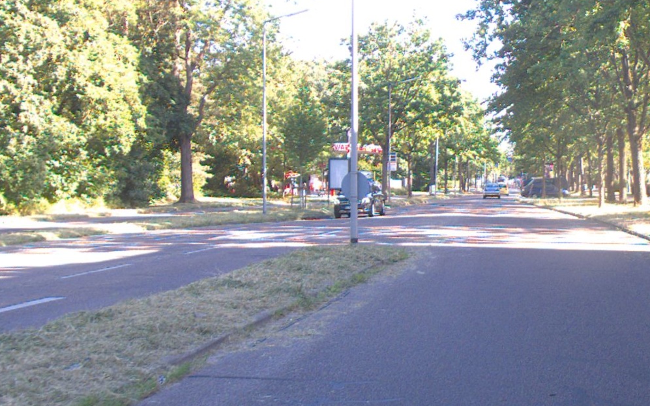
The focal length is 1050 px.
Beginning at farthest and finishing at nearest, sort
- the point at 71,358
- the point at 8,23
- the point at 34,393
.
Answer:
the point at 8,23, the point at 71,358, the point at 34,393

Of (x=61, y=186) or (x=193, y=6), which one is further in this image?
(x=193, y=6)

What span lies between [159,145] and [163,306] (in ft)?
149

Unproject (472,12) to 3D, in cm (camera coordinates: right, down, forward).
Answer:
(728, -902, 5156)

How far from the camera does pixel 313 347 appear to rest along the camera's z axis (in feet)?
31.9

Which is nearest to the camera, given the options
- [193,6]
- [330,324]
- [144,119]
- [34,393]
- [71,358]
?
[34,393]

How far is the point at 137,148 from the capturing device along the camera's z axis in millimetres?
53784

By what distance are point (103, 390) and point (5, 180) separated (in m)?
36.6

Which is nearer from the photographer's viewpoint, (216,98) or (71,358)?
(71,358)

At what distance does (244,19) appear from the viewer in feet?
180

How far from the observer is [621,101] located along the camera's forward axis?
161ft

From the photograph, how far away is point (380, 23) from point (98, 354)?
231 ft

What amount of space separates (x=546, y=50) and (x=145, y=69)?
20575mm

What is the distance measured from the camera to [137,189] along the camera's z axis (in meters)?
53.8

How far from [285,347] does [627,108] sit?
141 feet

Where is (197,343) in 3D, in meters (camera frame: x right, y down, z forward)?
(-1.13, 1.19, 9.62)

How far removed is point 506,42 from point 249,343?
44.1 m

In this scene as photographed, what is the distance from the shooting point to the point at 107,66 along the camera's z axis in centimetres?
4904

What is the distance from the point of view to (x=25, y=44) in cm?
4192

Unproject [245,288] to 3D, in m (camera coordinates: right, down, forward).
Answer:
(-1.03, 1.06, 14.03)

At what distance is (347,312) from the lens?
12282 millimetres

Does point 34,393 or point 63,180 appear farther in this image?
point 63,180

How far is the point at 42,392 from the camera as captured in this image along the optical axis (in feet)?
24.2
